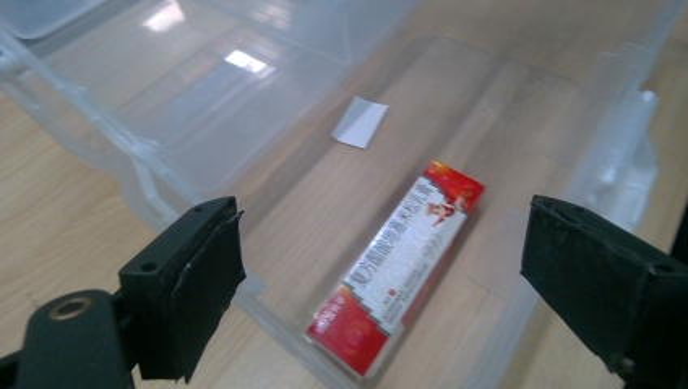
Operator: Q: distance between the carton near (401, 263) and the spot at pixel (583, 331)?
Robot: 5 inches
Operator: Given the carton near (401, 263) and the spot at pixel (284, 190), return the one farther from the camera.
Robot: The spot at pixel (284, 190)
Operator: The spot at pixel (150, 232) farther than the spot at pixel (575, 260) by?
Robot: 8 inches
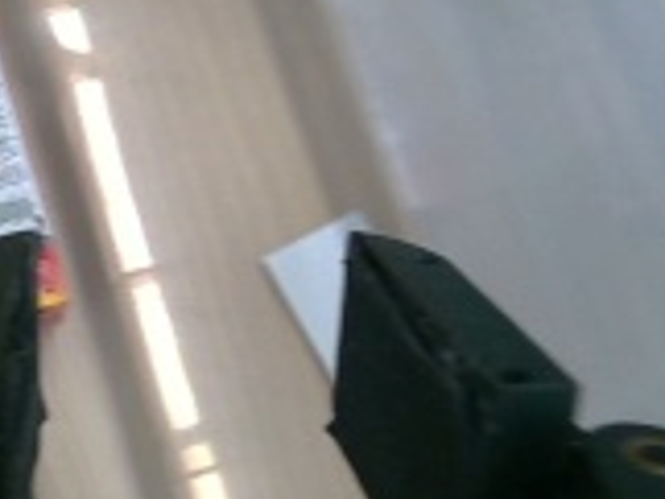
Operator: Q: distance between the spot at pixel (394, 80) and the spot at pixel (514, 451)?
Robot: 8 inches
Operator: Given the spot at pixel (448, 352) and the spot at pixel (394, 80), return the one farther from the camera.
Robot: The spot at pixel (394, 80)
Operator: The spot at pixel (270, 451) farther than the spot at pixel (514, 451) by?
Robot: 6 inches
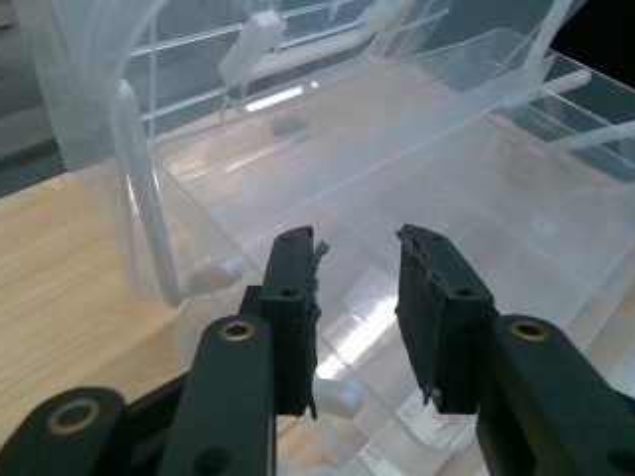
Operator: Q: distance between the spot at pixel (12, 367) and the spot at pixel (443, 258)?
Robot: 13 inches
Operator: Given the spot at pixel (50, 348) and the spot at pixel (32, 231), return the one farther from the camera.
Robot: The spot at pixel (32, 231)
Operator: The spot at pixel (292, 423) farther than the spot at pixel (443, 258) by?
Robot: 8 inches
